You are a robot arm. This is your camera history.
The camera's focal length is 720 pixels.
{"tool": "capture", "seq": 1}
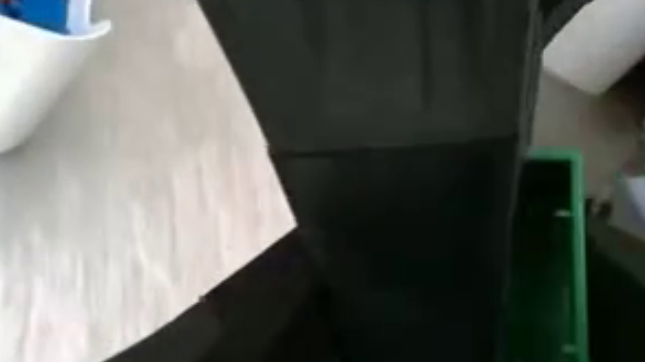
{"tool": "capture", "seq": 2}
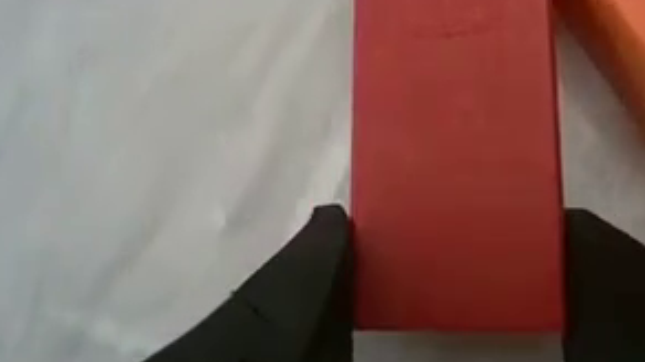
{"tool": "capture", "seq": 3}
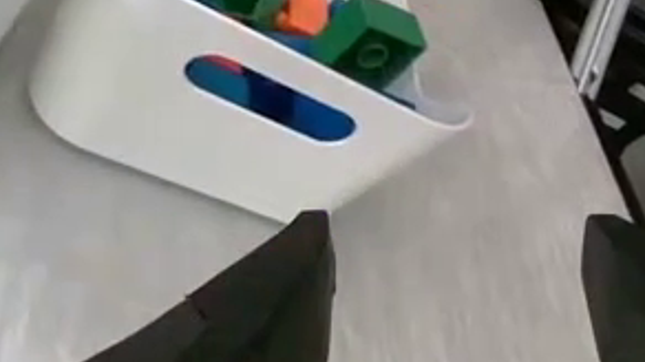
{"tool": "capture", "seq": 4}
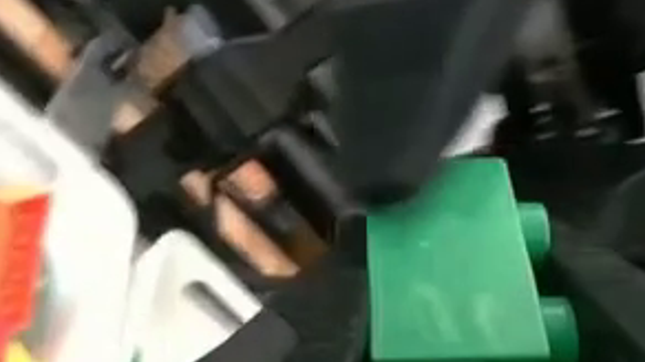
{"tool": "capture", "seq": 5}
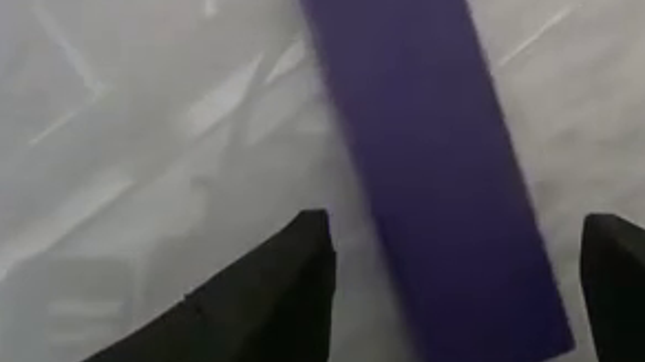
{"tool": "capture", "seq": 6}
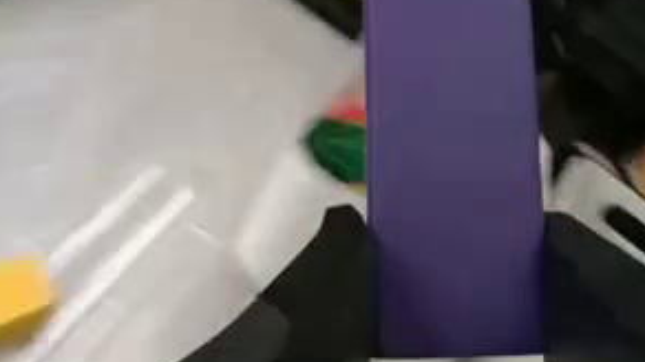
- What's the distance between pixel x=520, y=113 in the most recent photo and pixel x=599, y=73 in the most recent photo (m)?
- 0.515 meters.
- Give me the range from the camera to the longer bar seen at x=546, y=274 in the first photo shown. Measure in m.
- 0.095 meters.
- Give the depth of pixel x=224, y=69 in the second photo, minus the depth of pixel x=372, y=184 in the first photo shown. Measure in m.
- 0.054 meters.
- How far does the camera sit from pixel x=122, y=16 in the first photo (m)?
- 0.428 meters.
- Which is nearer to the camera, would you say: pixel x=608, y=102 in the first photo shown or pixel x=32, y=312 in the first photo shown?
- Pixel x=32, y=312 in the first photo shown.
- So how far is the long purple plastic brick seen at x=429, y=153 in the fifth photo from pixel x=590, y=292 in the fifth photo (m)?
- 0.032 meters.
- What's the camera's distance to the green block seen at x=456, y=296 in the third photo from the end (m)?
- 0.082 meters.
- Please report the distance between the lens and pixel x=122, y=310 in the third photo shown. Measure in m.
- 0.225 meters.
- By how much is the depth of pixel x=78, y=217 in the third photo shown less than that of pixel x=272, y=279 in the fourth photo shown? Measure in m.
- 0.395 meters.
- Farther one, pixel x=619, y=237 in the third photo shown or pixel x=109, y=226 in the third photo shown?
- Pixel x=109, y=226 in the third photo shown.
